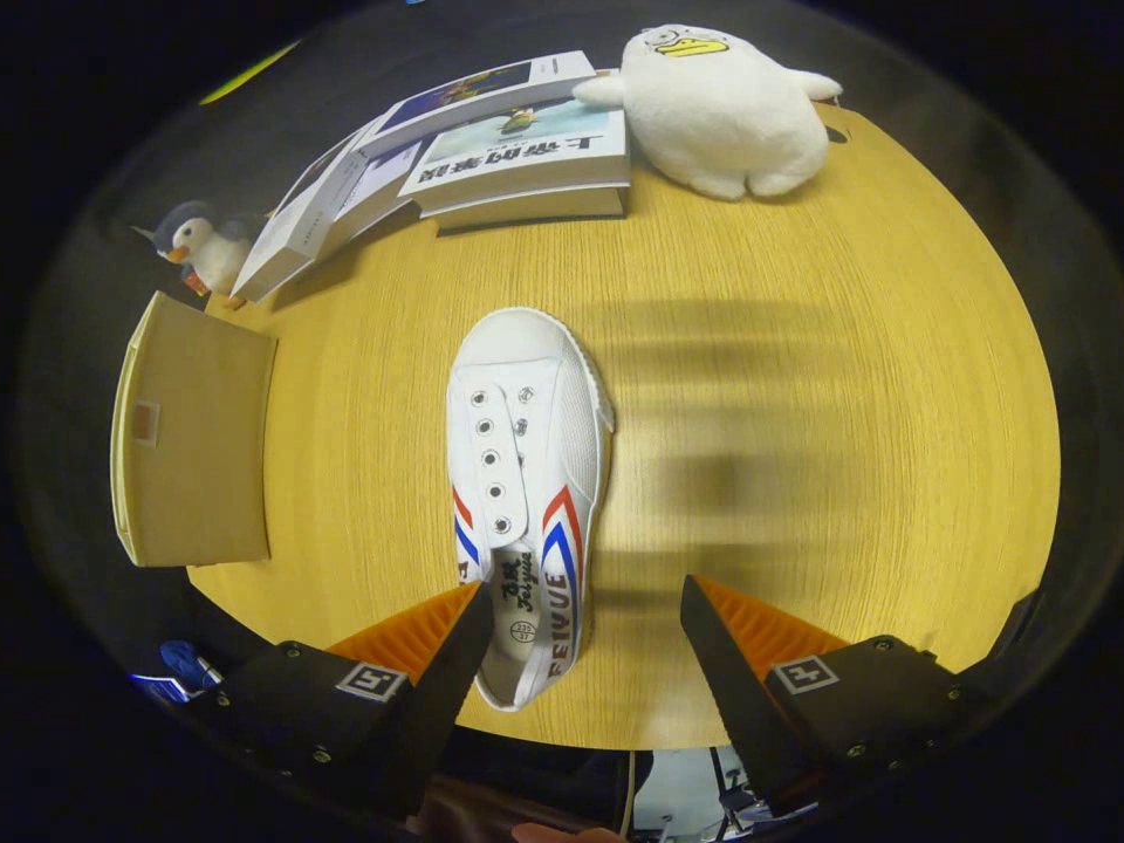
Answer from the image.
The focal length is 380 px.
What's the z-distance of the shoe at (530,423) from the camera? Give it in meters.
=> approx. 0.183 m
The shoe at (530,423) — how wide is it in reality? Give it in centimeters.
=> approx. 7.2 cm
